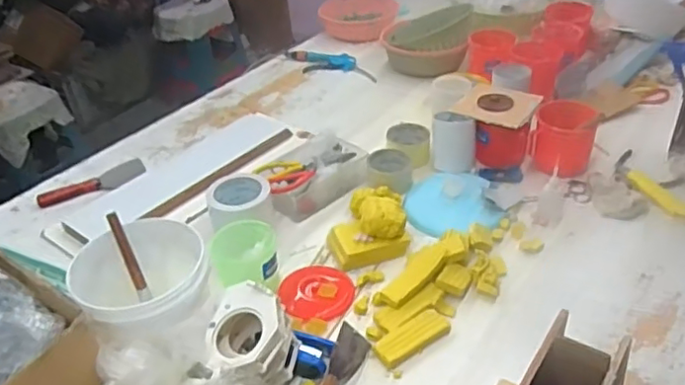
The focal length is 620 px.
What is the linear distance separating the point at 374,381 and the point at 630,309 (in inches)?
16.05

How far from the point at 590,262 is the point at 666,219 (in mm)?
188

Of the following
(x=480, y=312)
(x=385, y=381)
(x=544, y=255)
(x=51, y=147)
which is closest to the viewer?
(x=385, y=381)

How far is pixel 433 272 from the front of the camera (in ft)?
3.167

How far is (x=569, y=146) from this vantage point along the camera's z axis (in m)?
1.162

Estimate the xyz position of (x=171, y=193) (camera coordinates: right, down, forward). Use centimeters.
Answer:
(-33.7, 0.3, 124.2)

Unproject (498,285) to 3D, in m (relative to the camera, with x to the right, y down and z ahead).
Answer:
(0.246, 0.147, 0.973)

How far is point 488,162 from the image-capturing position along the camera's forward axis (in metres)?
1.219

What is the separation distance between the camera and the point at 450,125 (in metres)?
1.225

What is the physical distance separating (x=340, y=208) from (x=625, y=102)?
2.336 ft

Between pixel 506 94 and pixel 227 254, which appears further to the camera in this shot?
pixel 506 94

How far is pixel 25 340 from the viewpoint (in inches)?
28.03

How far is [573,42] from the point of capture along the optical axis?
57.05 inches

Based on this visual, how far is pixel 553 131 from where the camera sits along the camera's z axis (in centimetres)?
118.8

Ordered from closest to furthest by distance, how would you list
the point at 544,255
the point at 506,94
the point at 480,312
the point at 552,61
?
the point at 480,312, the point at 544,255, the point at 506,94, the point at 552,61

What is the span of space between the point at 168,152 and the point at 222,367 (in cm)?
72.0

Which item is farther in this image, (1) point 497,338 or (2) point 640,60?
(2) point 640,60

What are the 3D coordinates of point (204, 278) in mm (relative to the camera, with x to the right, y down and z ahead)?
(-183, 115, 833)

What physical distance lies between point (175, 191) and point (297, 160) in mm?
251

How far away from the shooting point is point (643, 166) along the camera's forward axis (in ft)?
4.034

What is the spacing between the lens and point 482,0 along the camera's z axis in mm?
1622

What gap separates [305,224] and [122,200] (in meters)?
0.366
